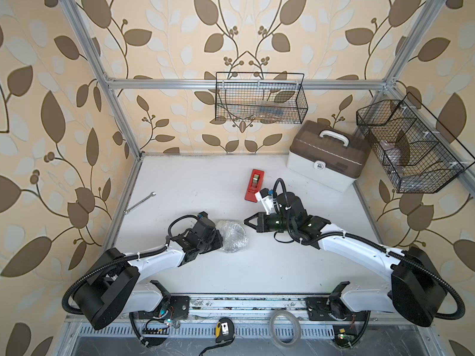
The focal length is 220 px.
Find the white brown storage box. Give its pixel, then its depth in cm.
(333, 159), 92.7 cm
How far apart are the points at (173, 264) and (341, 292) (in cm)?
50.0
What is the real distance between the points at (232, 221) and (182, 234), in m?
0.247
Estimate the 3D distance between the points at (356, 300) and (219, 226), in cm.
49.0
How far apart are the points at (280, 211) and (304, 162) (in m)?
0.456
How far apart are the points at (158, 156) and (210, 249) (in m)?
0.662
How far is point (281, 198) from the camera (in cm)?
65.6
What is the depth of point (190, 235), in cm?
69.4
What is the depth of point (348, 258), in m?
0.527
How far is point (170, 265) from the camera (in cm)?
58.0
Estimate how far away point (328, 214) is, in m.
0.983
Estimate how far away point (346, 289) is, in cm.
65.6
